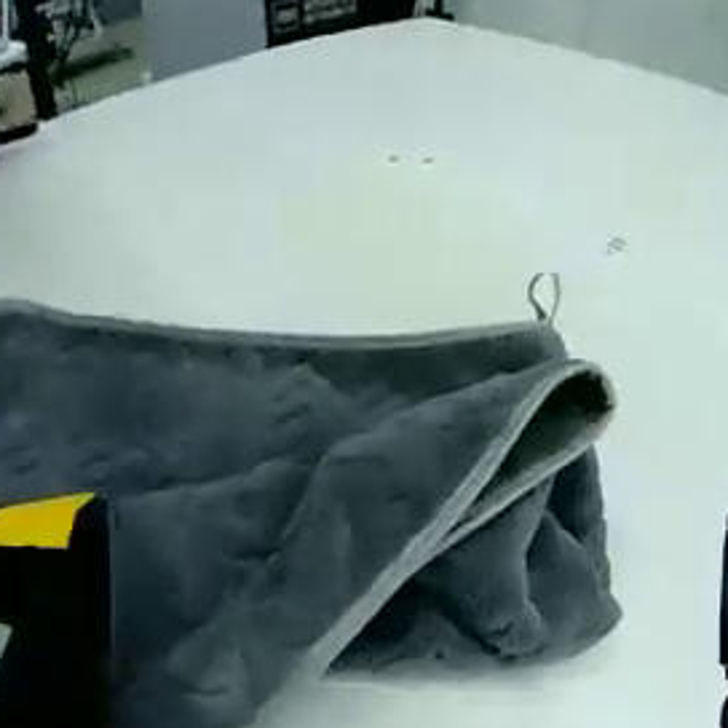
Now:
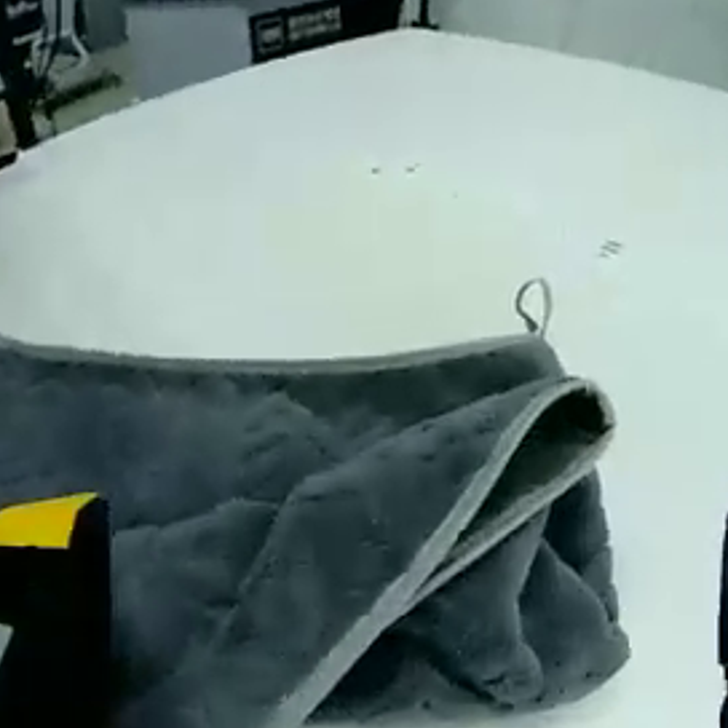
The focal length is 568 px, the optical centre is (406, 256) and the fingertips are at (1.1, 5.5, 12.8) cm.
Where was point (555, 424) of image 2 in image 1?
[561, 402]
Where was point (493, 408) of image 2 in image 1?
[505, 385]
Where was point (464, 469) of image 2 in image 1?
[479, 439]
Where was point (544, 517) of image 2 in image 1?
[549, 487]
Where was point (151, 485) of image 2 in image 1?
[180, 450]
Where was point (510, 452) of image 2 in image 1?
[522, 426]
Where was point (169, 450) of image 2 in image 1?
[198, 420]
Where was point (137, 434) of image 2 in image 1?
[165, 405]
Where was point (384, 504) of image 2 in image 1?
[407, 467]
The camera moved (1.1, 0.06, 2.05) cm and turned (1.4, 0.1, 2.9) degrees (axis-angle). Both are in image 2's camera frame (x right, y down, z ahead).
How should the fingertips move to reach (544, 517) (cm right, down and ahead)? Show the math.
Match in image 1: (549, 487)
Lens distortion: too large to triangulate
Depth by eye ≈ 17.5 cm
Right of the camera ≈ 4.7 cm
Down from the camera ≈ 8.9 cm
From the fingertips = (right, down, depth) − fingertips = (4.7, 8.9, 17.5) − (1.1, 5.5, 12.8) = (3.6, 3.4, 4.7) cm
Between the fingers? no
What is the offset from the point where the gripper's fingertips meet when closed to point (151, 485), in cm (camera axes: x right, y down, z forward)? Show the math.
Match in image 1: (180, 450)
Lens distortion: too large to triangulate
Depth by eye ≈ 22.6 cm
Right of the camera ≈ -11.7 cm
Down from the camera ≈ 10.5 cm
From the fingertips = (right, down, depth) − fingertips = (-11.7, 10.5, 22.6) − (1.1, 5.5, 12.8) = (-12.8, 5.0, 9.8) cm
Between the fingers? no
